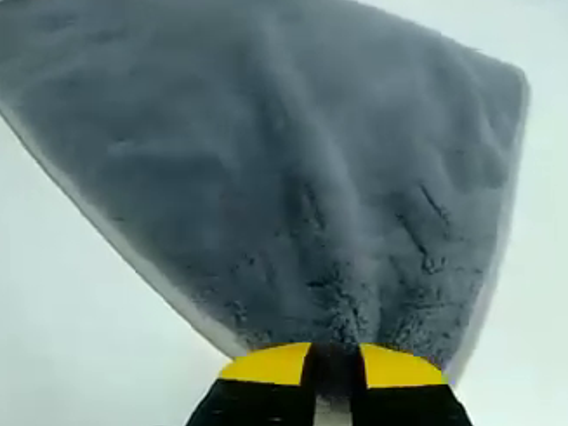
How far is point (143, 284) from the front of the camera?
0.493ft

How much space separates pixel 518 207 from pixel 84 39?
371 mm

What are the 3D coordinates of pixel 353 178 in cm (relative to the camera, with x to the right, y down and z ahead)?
(3.4, -1.7, 17.9)

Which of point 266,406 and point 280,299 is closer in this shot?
point 266,406

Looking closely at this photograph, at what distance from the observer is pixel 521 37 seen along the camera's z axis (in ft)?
1.170

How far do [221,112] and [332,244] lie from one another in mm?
106

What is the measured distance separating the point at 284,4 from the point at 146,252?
27.7 centimetres

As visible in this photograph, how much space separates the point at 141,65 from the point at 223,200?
14.7 cm

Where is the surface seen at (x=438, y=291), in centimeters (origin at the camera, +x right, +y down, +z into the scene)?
(6.8, 3.6, 15.1)

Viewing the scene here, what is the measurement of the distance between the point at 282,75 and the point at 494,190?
153 mm

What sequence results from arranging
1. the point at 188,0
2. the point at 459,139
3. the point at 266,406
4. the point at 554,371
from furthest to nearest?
the point at 188,0
the point at 459,139
the point at 554,371
the point at 266,406

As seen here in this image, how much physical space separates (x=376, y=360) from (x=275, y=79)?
0.620 feet

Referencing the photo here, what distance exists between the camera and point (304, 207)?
0.549 ft

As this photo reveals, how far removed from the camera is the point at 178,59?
0.809ft

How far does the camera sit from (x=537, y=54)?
12.89 inches

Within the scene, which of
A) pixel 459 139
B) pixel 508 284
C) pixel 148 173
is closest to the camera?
pixel 508 284

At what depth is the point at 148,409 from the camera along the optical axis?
11.8 cm

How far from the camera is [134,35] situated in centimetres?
27.5

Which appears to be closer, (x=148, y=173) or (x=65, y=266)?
(x=65, y=266)

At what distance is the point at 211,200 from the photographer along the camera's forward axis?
0.562 feet

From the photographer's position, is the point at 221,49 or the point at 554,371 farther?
the point at 221,49

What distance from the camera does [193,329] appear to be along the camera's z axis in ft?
0.459

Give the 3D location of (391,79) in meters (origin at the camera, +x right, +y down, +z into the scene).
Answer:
(0.076, -0.095, 0.242)
